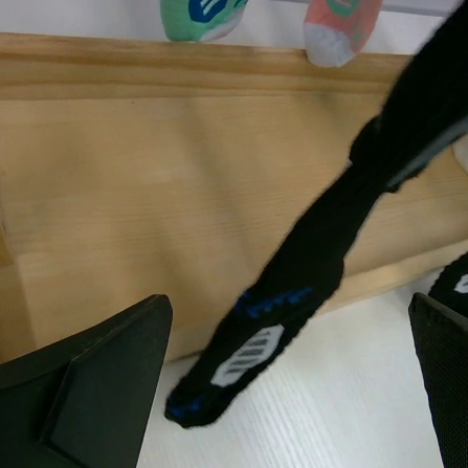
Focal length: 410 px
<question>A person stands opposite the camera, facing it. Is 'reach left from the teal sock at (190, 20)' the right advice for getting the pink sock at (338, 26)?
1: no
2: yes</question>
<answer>2: yes</answer>
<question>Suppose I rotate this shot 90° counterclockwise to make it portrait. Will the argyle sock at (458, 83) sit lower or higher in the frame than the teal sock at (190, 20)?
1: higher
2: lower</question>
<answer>1: higher</answer>
